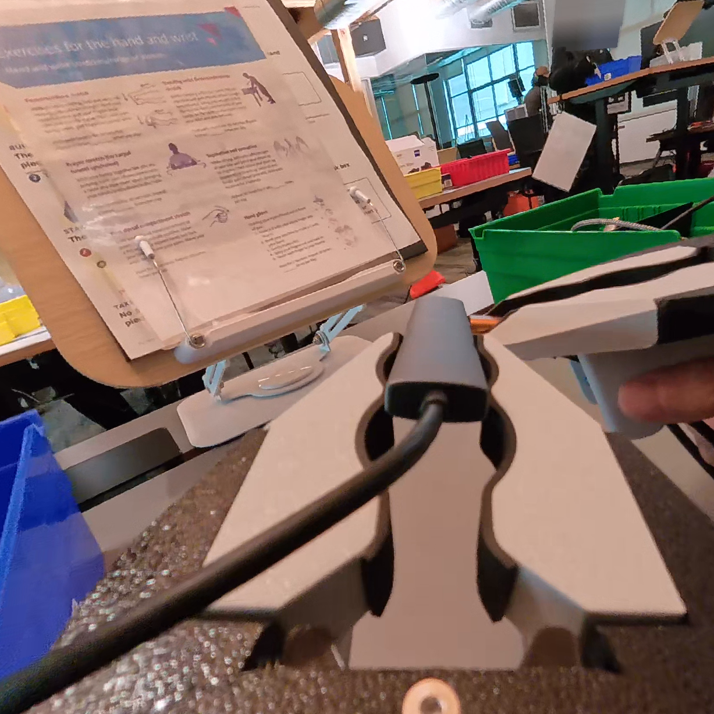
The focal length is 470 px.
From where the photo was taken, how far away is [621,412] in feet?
0.515

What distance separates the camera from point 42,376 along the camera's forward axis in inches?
61.22

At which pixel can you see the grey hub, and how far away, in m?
[436,356], 0.111 m

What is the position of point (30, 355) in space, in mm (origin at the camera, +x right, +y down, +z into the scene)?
(-856, 9, 1452)

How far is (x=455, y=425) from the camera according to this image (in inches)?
13.82

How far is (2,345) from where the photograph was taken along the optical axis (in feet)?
5.037

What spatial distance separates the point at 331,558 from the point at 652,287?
13.5 centimetres

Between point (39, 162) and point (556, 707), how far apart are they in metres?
0.458

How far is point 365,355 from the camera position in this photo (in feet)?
0.409

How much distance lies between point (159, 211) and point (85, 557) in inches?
10.11

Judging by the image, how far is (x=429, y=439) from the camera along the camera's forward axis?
8.9 centimetres

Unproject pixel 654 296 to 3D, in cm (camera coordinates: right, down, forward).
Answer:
(9.4, -1.9, 13.4)

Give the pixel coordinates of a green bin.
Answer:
(632, 224)

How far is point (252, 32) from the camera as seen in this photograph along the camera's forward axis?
0.500m

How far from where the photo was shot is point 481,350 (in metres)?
0.120

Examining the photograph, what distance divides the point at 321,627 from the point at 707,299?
13.5 cm
